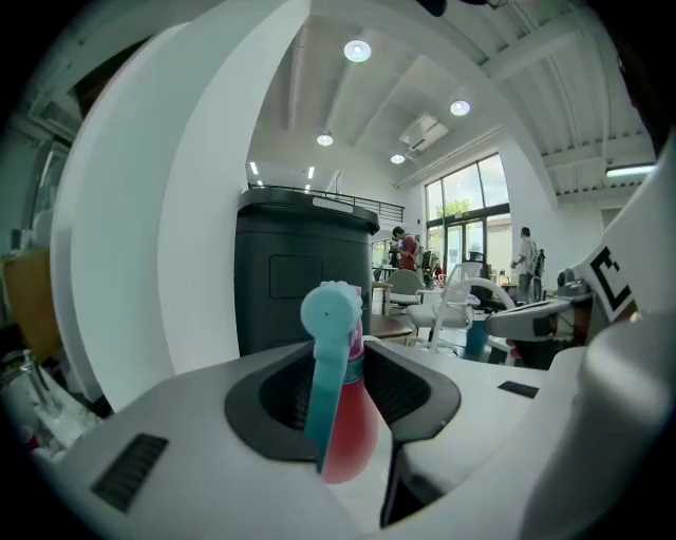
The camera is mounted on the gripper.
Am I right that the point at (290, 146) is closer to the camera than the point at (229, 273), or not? No
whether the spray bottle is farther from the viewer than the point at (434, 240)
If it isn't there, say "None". No
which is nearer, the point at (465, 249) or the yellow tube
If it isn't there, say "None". None
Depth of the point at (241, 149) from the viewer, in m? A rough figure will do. About 0.3m
